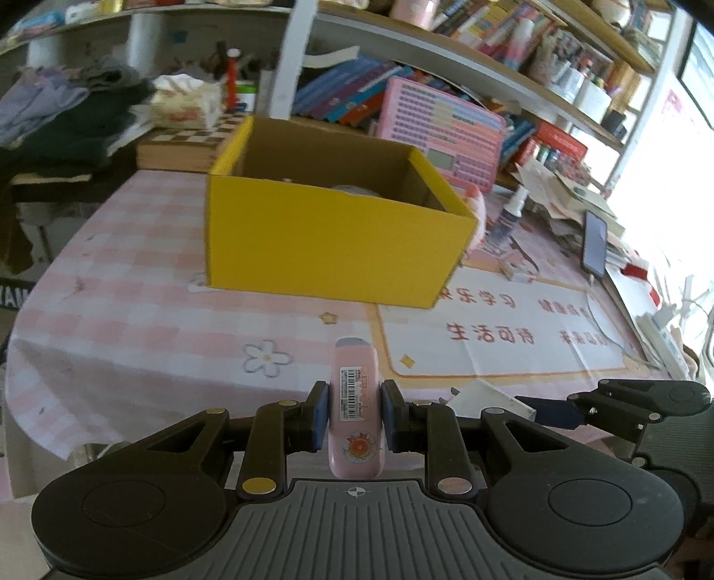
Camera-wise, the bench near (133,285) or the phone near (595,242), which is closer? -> The bench.
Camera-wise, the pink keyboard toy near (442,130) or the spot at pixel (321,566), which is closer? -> The spot at pixel (321,566).
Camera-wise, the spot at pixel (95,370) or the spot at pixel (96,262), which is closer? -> The spot at pixel (95,370).
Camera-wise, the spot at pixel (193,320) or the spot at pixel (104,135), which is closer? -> The spot at pixel (193,320).
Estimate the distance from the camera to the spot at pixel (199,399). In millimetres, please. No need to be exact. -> 241 millimetres.
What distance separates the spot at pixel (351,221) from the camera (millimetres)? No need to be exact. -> 272 millimetres.
